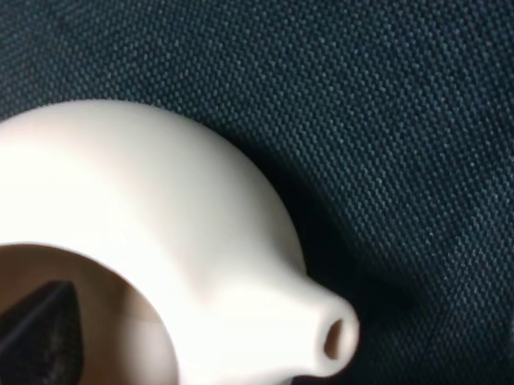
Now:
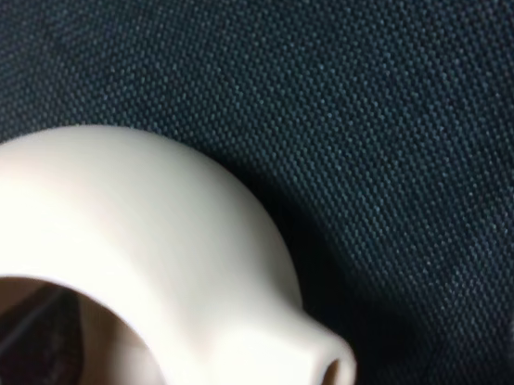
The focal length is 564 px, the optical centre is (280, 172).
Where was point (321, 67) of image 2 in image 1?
[322, 40]
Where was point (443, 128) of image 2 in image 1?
[444, 99]
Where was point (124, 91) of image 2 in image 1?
[127, 68]
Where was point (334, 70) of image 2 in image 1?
[335, 43]
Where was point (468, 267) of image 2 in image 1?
[470, 237]
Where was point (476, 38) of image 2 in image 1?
[476, 8]
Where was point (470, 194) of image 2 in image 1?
[472, 164]
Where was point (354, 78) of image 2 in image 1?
[355, 50]
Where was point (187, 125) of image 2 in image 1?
[190, 102]
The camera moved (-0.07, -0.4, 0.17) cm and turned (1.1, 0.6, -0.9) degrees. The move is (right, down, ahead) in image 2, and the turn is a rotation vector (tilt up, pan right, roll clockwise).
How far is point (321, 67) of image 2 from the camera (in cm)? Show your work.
Same point in image 1: (322, 40)
Lens distortion: small
Without the rotation = (322, 40) rotated by (-1.1, -0.6, 0.9) degrees = (318, 52)
Parallax in y = 52 − 67 = -15 px
Pixels from centre = 52 − 172 = -120 px
Depth = (focal length × move down − pixels from centre × move ahead) / parallax = (564 × (-0.4) − (-120) × 0.17) / (-15) = (-225.6 − (-20.4)) / (-15) = -205.2 / (-15) = 13.7 cm
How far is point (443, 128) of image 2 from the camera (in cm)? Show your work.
Same point in image 1: (444, 99)
Lens distortion: small
Without the rotation = (444, 99) rotated by (-1.1, -0.6, 0.9) degrees = (438, 113)
Parallax in y = 113 − 128 = -15 px
Pixels from centre = 113 − 172 = -59 px
Depth = (focal length × move down − pixels from centre × move ahead) / parallax = (564 × (-0.4) − (-59) × 0.17) / (-15) = (-225.6 − (-10.03)) / (-15) = -215.57 / (-15) = 14.4 cm
